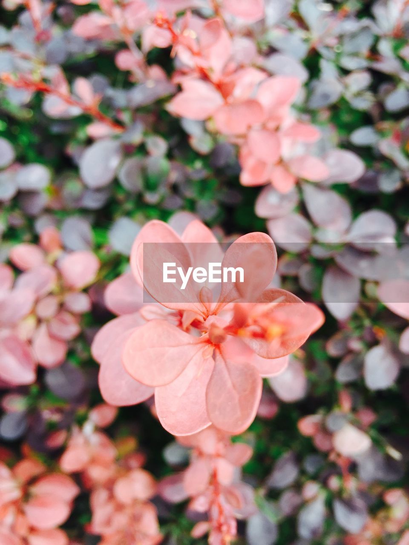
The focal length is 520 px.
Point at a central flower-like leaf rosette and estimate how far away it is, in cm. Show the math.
Position in the image: (204, 331)
Opposite edges: (158, 416), (261, 233)
Apparent size = √((261 − 158)² + (416 − 233)²) = 210 px
True size ≈ 4.5 cm
Distance = focal length × true size / apparent size = 520 × 4.5 / 210 = 11.1 cm
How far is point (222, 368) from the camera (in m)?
0.11
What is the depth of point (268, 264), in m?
0.11
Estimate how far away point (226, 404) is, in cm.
10.5
